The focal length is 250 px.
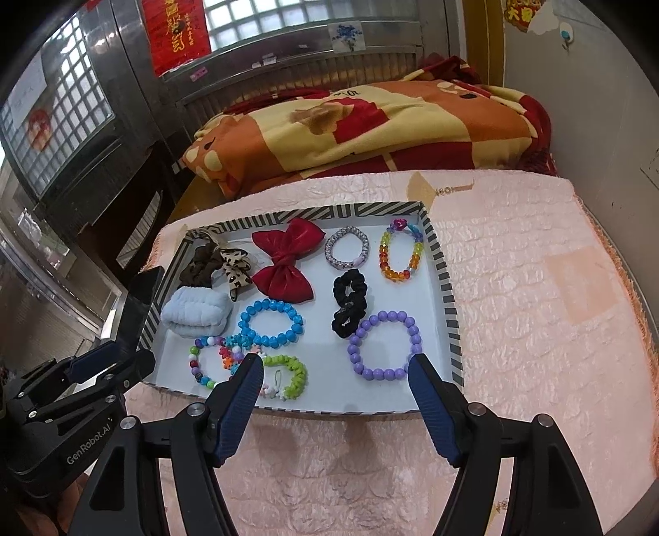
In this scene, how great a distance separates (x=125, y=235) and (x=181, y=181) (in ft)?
1.10

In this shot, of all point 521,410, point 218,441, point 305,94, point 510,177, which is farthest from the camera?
point 305,94

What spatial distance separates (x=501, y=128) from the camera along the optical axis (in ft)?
0.84

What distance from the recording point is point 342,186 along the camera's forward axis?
1.080ft

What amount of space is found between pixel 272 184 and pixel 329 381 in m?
0.30

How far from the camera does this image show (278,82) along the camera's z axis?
448mm

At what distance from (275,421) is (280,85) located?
0.67 m

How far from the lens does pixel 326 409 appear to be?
0.20 metres

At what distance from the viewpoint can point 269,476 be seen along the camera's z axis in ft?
0.56

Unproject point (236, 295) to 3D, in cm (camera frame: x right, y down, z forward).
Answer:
(-11.1, 0.3, 28.0)

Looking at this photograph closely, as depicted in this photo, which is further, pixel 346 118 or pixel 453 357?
pixel 346 118

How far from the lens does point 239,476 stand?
6.75 inches

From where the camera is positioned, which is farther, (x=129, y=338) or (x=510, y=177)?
(x=510, y=177)

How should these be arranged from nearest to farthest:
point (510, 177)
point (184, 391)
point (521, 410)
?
point (521, 410)
point (184, 391)
point (510, 177)

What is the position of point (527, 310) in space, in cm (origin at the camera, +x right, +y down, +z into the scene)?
(20.8, 1.9, 21.2)

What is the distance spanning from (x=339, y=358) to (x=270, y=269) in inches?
4.62

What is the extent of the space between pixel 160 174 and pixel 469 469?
79.2 cm

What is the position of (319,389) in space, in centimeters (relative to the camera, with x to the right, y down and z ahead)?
(-1.1, 8.4, 21.0)

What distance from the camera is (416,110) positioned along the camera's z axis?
283 millimetres

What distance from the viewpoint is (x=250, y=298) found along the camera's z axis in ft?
0.91

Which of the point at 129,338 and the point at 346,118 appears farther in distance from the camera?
the point at 346,118

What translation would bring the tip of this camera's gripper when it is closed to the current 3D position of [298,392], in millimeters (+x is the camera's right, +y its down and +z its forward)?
(-30, 50, 77)

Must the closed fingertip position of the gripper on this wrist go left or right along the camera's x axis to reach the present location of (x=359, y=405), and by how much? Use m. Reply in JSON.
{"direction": "right", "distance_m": 0.022}

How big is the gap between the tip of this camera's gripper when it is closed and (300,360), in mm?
106

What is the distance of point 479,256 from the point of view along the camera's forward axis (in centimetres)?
26.0

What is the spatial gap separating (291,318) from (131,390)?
0.779 ft

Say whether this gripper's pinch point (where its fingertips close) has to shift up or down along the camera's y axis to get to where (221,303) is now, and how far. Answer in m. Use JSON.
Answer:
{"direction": "up", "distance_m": 0.024}
